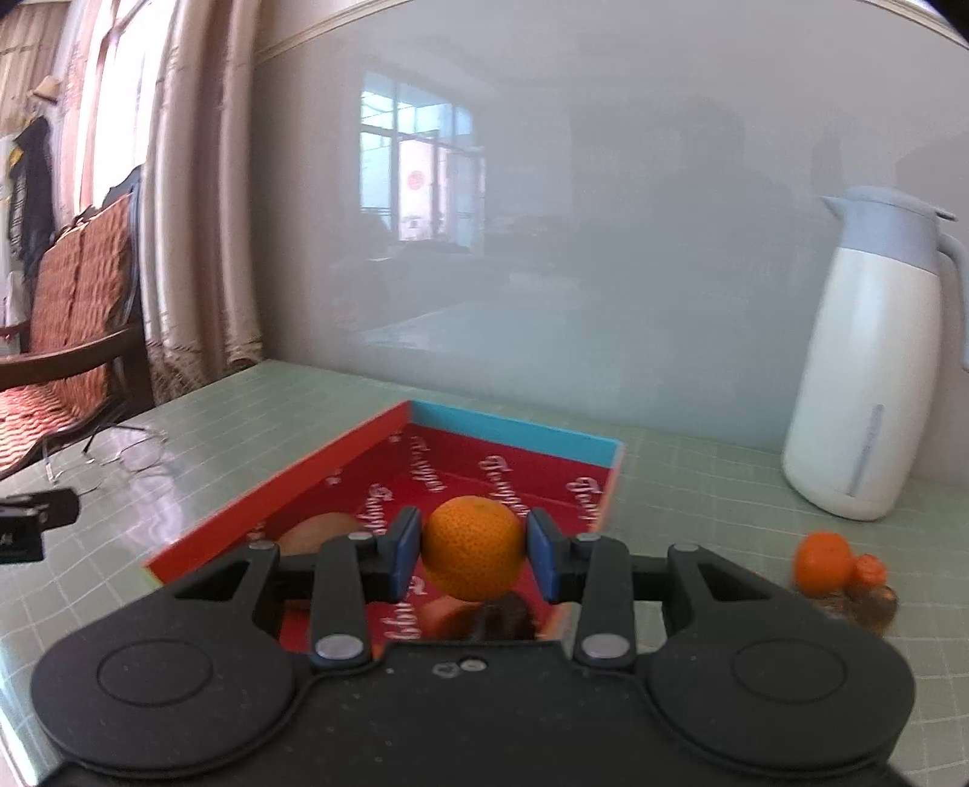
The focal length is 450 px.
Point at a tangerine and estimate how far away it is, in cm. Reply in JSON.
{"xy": [472, 542], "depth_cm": 11.7}
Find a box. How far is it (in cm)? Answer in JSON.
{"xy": [422, 454], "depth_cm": 35.5}
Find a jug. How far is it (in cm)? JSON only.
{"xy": [863, 405], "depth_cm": 24.2}
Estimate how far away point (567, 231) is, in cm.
43.4
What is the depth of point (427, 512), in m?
0.30
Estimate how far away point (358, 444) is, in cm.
29.7
